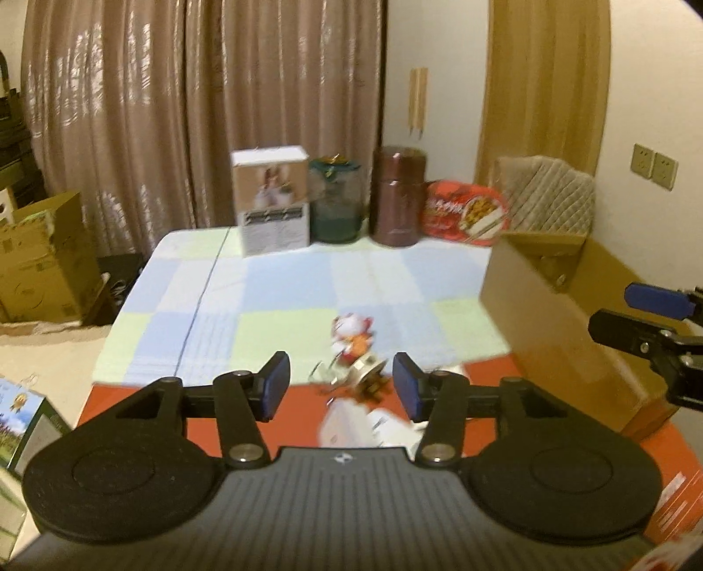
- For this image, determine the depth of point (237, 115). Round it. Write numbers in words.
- one hundred twenty-six centimetres
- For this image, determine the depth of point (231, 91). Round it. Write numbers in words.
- one hundred eighteen centimetres
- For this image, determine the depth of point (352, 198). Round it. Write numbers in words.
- sixty-three centimetres
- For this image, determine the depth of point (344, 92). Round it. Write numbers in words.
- one hundred thirty-two centimetres
